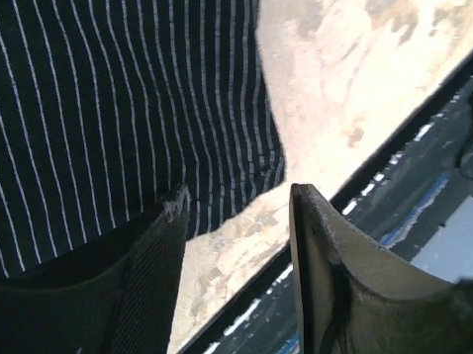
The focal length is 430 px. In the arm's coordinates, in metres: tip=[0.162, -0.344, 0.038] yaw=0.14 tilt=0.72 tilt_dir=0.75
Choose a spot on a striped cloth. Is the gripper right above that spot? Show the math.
Striped cloth: pixel (55, 93)
Where the gripper would land: (214, 163)
Gap right in the image ~ -0.049 m
Gap up in the image ~ 0.038 m
Image right, in the arm's axes = (cos(yaw), sin(yaw)) = (cos(0.14), sin(0.14)) = (0.990, 0.140)
Image up, in the arm's axes = (-sin(yaw), cos(yaw)) = (-0.140, 0.990)
Move = gap right * image right + gap up * image up = -0.049 * (0.990, 0.140) + 0.038 * (-0.140, 0.990) = (-0.054, 0.031) m
New position = tip + move = (0.162, -0.344) + (-0.054, 0.031) = (0.108, -0.313) m
Length of the move = sqrt((-0.054)**2 + 0.031**2) = 0.062 m
Lined up (within 0.02 m)? 0.062 >= 0.02, so no
